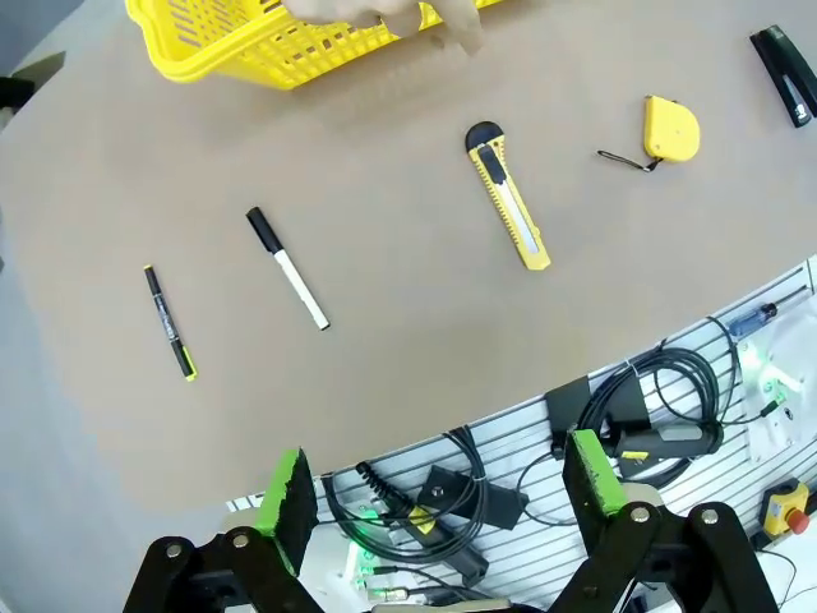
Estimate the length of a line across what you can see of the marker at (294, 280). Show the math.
Real span ~ 13.8 cm
Opposite edges: (250, 209), (324, 329)
Span in the image = sqrt((324 - 250)**2 + (329 - 209)**2) = 141 px
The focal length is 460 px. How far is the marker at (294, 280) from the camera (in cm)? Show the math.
Distance from the camera = focal length * real span / span in the image = 460 * 13.8 / 141 = 45.0 cm
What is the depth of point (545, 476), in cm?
61.1
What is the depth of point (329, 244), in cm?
43.4
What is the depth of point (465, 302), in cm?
43.3
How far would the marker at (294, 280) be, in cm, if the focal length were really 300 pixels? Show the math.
Distance from the camera = focal length * real span / span in the image = 300 * 13.8 / 141 = 29.4 cm
